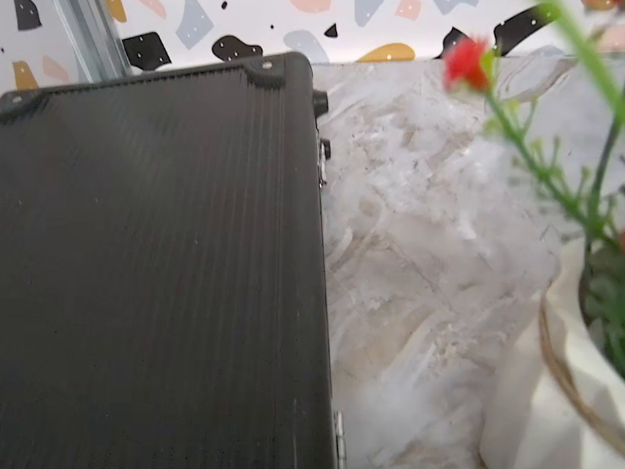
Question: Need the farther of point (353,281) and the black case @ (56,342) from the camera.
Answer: Looks like point (353,281).

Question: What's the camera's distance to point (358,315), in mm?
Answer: 228 mm or so.

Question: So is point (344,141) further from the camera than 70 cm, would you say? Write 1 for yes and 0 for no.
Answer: 0

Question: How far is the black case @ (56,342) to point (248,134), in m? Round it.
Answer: 0.13 m

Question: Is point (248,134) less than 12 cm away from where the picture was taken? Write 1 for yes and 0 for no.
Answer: 0

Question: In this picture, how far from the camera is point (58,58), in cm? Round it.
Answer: The camera is 42 cm from point (58,58).

